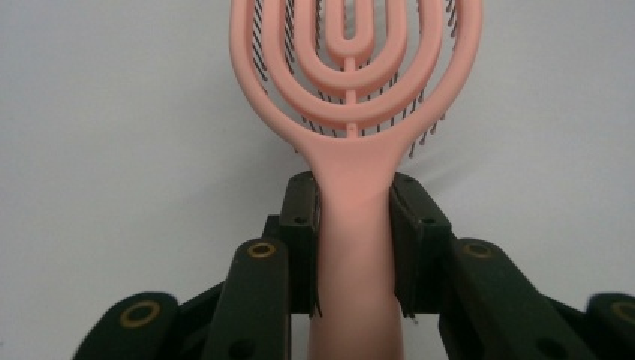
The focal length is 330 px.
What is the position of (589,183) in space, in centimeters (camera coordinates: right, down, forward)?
(11.6, 0.1, 13.8)

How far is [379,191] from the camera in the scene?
8.3 centimetres

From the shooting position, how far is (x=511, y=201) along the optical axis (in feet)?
0.447

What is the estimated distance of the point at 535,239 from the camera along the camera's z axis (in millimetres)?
130

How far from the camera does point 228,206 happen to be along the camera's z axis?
140mm

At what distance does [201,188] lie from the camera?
0.143 meters

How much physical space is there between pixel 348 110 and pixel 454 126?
8.8 centimetres

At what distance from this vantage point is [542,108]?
15.1 centimetres

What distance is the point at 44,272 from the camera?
132mm

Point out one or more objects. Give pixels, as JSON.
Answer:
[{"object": "pink hairbrush", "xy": [352, 98]}]

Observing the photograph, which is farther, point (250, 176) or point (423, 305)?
point (250, 176)

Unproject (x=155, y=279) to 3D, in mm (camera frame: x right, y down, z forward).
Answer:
(-65, 40, 130)

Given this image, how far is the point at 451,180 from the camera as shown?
14.0 centimetres

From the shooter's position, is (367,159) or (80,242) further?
(80,242)

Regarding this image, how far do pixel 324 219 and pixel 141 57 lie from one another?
149mm

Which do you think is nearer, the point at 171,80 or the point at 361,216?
the point at 361,216

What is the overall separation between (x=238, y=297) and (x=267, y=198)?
0.084 m

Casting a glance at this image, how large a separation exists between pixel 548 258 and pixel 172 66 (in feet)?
0.635
